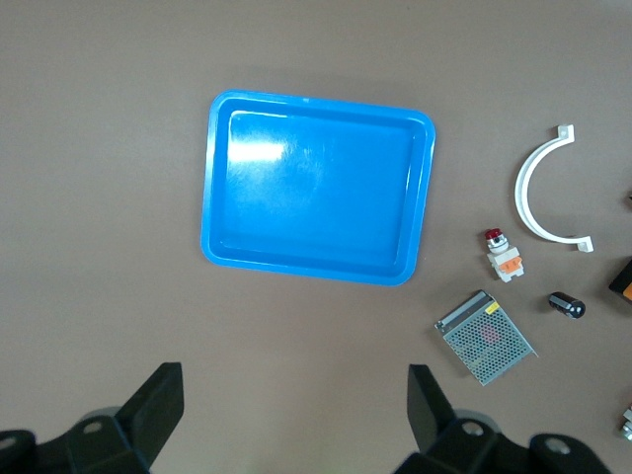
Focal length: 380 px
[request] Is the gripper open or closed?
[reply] It is open.
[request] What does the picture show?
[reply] It shows a blue tray and several hardware parts on a plain surface, with black gripper fingers at the bottom edge.
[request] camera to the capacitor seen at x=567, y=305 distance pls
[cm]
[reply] 58.1
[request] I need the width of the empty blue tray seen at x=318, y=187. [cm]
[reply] 33.7
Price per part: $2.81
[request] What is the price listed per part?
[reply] $2.81
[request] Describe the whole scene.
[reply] An empty blue tray with rounded corners lies on a plain greyish-beige surface. To its right are a white curved piece, a small white part with a red top and an orange section, a black cylinder and a perforated metal box, with other items cut off at the right edge. Two black gripper fingers reach in from the bottom of the picture.
